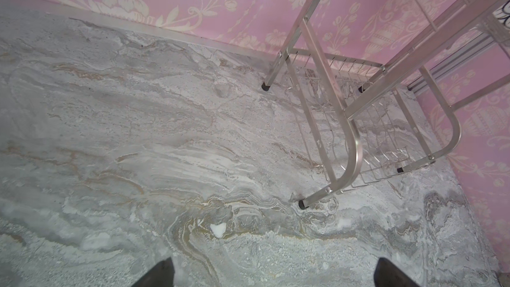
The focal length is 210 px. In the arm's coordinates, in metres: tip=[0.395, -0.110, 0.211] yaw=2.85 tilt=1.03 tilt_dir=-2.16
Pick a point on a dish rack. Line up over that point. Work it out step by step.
Dish rack: at (355, 138)
Spot straight below the gripper: (200, 271)
Gap right in the picture ≈ 0.131 m
Gap up in the picture ≈ 0.127 m
Picture right, in the arm's axes = (cos(yaw), sin(yaw)) = (cos(2.85), sin(2.85)) = (-0.958, 0.287)
Picture up, in the arm's axes = (-sin(yaw), cos(yaw)) = (-0.287, -0.958)
Move = gap right × picture right + gap up × picture up = 0.131 × (-0.958, 0.287) + 0.127 × (-0.287, -0.958) = (-0.162, -0.084) m
Target = tip + move = (0.395, -0.110) + (-0.162, -0.084) = (0.233, -0.194) m
Length of the move = √((-0.162)² + (-0.084)²) = 0.182 m
Lined up already (within 0.02 m)? 0.182 ≥ 0.02, so no
